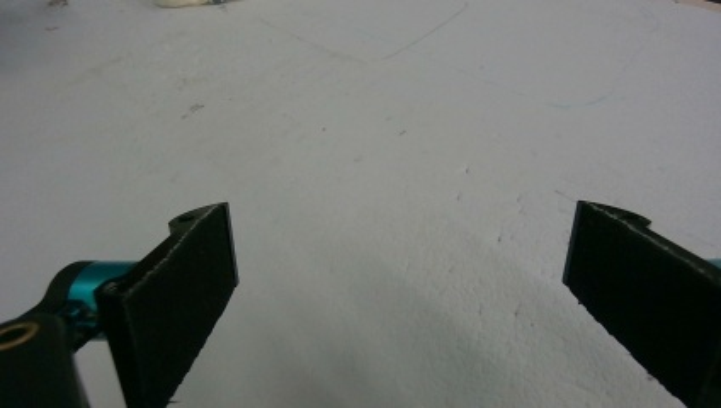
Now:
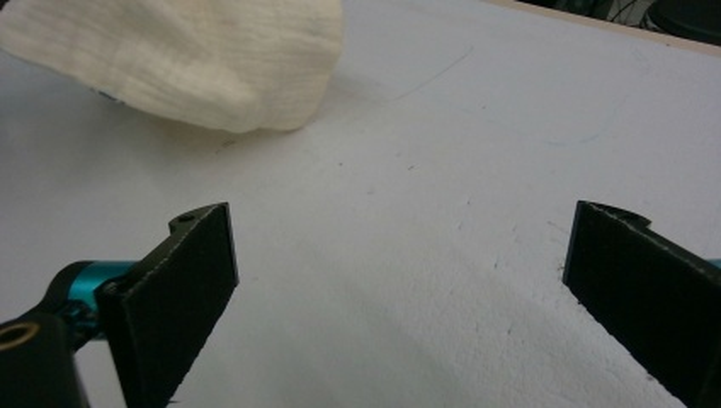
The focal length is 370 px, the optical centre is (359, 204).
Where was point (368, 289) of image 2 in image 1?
[356, 269]
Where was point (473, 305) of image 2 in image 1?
[475, 284]
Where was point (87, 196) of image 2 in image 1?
[30, 167]
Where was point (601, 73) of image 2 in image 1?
[606, 32]
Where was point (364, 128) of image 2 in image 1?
[350, 90]
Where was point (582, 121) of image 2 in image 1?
[588, 82]
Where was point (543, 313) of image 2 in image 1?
[553, 292]
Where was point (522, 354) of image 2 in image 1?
[532, 338]
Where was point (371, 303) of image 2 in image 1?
[360, 284]
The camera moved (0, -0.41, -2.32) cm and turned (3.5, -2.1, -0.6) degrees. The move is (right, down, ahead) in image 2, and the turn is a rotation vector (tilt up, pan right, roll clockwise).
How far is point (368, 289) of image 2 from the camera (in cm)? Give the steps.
Same point in image 1: (356, 269)
Lens distortion: small
With the camera's turn undone = (356, 269) rotated by (-3.5, 2.1, 0.6) degrees = (369, 293)
Parallax in y = 293 - 289 = 4 px, too small to triangulate
Depth ≈ 17.4 cm
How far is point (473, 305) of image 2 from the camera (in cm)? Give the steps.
Same point in image 1: (475, 284)
Lens distortion: small
With the camera's turn undone = (475, 284) rotated by (-3.5, 2.1, 0.6) degrees = (491, 310)
Parallax in x = 491 - 473 = 18 px
Pixels from centre = 491 - 359 = 132 px
Depth = (focal length · move right - pixels from centre · move ahead) / parallax = (370 · 0 - 132 · (-2.32)) / 18 = (0 - (-306.24)) / 18 = 306.24 / 18 = 17.0 cm
